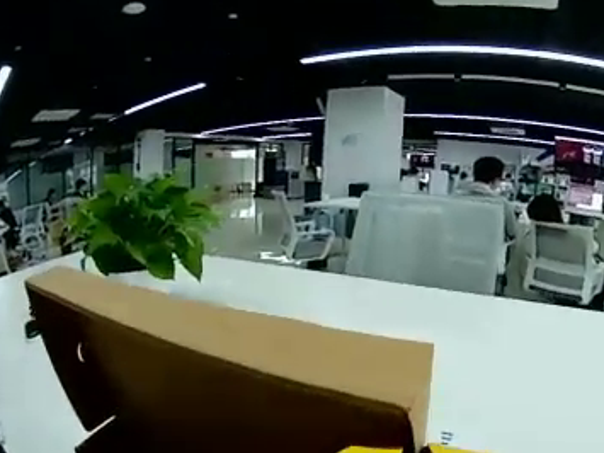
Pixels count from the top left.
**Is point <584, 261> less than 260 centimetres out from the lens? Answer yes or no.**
yes

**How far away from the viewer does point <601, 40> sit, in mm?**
2151 millimetres

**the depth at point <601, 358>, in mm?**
460 millimetres

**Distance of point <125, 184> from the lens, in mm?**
665 millimetres

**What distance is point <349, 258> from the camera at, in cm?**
109.5 centimetres

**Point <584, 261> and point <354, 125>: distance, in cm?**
401.5 centimetres

